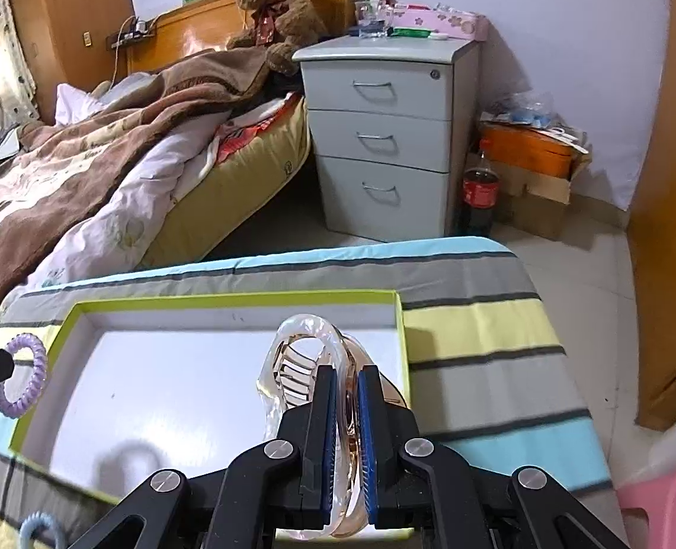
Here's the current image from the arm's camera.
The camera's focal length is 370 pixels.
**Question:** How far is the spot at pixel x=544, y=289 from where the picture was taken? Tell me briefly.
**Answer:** About 89.1 cm.

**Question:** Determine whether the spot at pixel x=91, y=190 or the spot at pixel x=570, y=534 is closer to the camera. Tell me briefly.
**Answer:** The spot at pixel x=570, y=534, I think.

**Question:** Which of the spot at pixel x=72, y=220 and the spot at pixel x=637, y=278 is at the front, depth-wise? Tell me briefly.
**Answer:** Closer: the spot at pixel x=72, y=220

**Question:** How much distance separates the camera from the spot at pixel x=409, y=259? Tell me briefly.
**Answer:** 30.0 cm, roughly.

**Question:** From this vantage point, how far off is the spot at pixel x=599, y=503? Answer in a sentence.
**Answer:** I'd say 13.6 cm.

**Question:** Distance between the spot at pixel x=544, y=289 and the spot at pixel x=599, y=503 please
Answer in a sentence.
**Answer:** They're about 86.7 cm apart.

